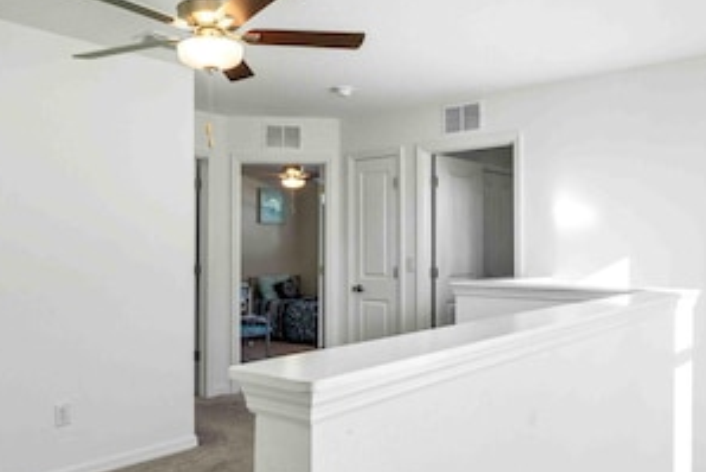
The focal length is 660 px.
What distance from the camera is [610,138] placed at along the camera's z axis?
440cm

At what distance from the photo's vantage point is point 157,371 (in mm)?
4010

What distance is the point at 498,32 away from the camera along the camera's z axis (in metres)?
3.61

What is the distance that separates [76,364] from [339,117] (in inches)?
125

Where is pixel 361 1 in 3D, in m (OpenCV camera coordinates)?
(0.04, -1.11, 3.12)

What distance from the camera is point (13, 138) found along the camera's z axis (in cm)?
338

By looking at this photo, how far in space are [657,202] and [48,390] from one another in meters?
3.77

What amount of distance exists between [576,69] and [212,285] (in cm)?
324

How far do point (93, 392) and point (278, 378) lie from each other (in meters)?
3.05

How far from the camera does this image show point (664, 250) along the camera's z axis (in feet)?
13.5

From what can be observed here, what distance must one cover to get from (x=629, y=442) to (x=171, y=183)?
118 inches

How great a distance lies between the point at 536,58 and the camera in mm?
4106

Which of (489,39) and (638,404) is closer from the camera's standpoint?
(638,404)

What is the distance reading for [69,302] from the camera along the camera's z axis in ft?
11.8

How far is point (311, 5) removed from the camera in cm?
317

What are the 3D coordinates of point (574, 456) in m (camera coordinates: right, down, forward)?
(0.63, 0.63, 1.86)

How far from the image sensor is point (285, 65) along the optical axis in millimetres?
4132

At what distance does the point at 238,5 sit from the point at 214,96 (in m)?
2.70

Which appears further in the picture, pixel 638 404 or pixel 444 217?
pixel 444 217

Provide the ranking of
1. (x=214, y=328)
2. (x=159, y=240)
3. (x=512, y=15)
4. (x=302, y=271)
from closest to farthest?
(x=512, y=15), (x=159, y=240), (x=214, y=328), (x=302, y=271)

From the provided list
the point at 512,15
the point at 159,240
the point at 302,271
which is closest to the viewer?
the point at 512,15

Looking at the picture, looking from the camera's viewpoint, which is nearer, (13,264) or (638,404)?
(638,404)

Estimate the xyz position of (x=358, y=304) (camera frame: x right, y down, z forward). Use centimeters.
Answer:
(5, 62, 582)
